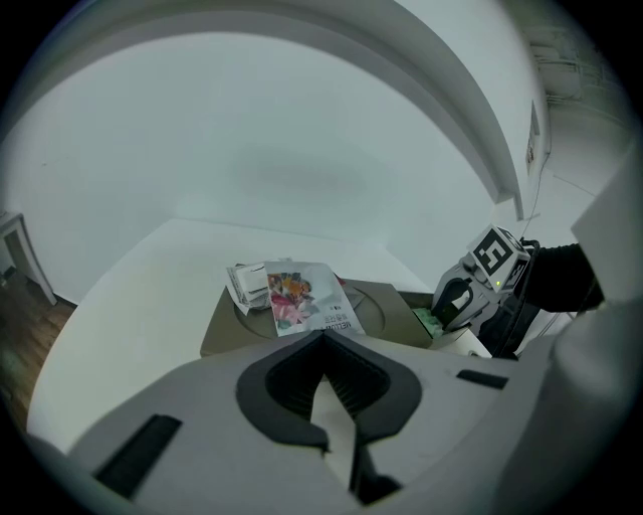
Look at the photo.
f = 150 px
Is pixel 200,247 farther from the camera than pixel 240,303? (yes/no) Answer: yes
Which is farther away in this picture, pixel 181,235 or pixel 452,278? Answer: Probably pixel 181,235.
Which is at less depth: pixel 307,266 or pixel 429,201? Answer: That's pixel 307,266.
